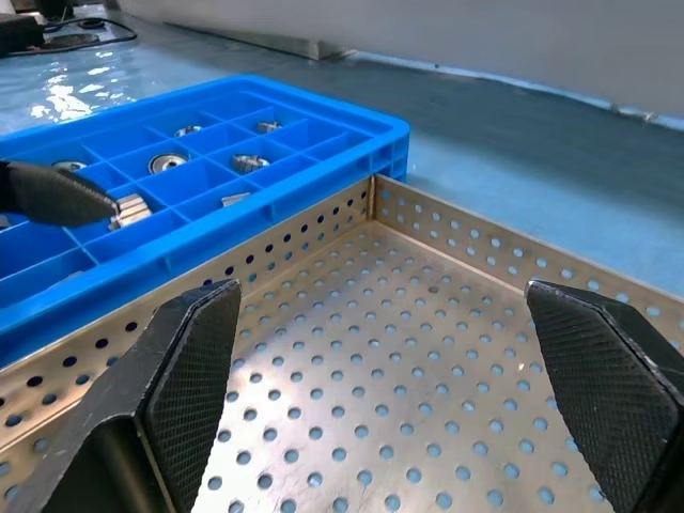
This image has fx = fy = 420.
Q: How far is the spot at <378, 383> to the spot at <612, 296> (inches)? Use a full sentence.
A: The spot at <378, 383> and the spot at <612, 296> are 5.4 in apart.
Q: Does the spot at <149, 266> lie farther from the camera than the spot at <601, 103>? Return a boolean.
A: False
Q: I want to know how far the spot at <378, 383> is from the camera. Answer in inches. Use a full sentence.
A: Relative to the camera, the spot at <378, 383> sits at a depth of 8.4 in.
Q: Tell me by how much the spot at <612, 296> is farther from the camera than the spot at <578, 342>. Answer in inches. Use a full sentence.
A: How much farther the spot at <612, 296> is than the spot at <578, 342> from the camera: 5.8 in.
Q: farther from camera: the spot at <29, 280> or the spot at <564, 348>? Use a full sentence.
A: Ranking the spot at <29, 280> and the spot at <564, 348> by depth, the farther comes out as the spot at <29, 280>.
